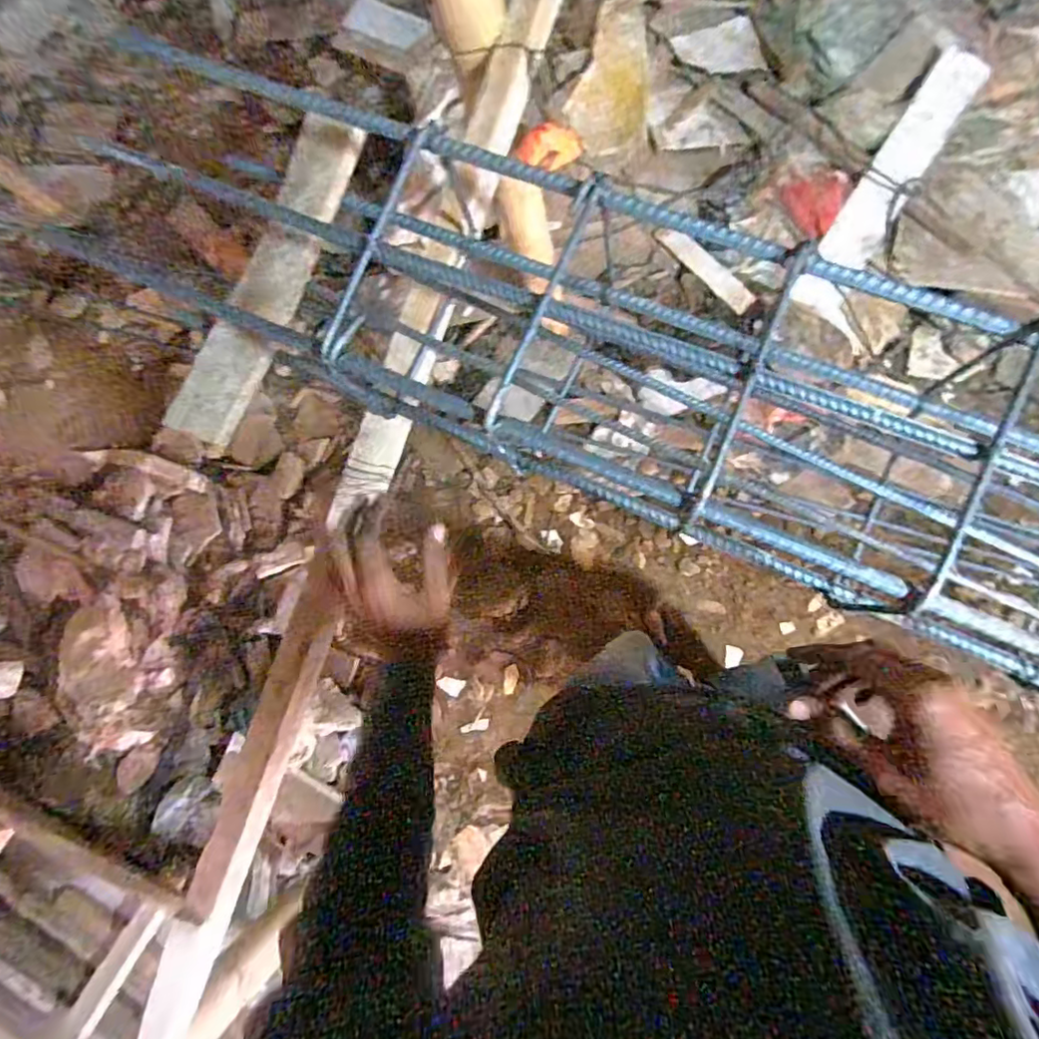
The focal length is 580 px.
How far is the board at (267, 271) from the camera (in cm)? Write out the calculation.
Endpoints: (340, 124), (184, 454)
Real size ≈ 37.6 cm
Apparent size = √((340 − 184)² + (454 − 124)²) = 365 px
Depth = focal length × real size / apparent size = 580 × 37.6 / 365 = 59.7 cm
